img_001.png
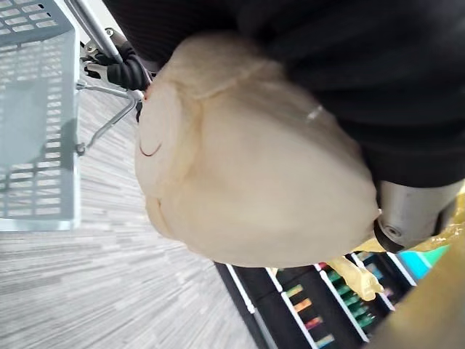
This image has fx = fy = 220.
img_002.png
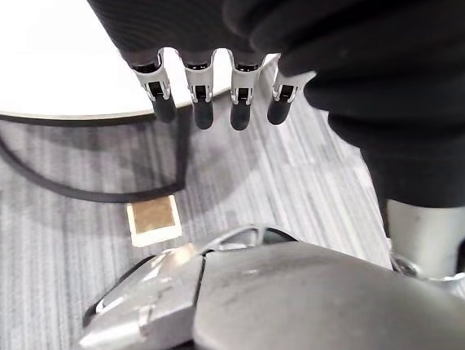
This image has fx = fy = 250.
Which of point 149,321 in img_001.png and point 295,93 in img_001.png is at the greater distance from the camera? Point 149,321 in img_001.png is further.
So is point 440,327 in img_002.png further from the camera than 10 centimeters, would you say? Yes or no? no
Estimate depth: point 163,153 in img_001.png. It's roughly 6.6 centimeters from the lens.
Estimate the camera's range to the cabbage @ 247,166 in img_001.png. It's about 5.7 centimeters away.
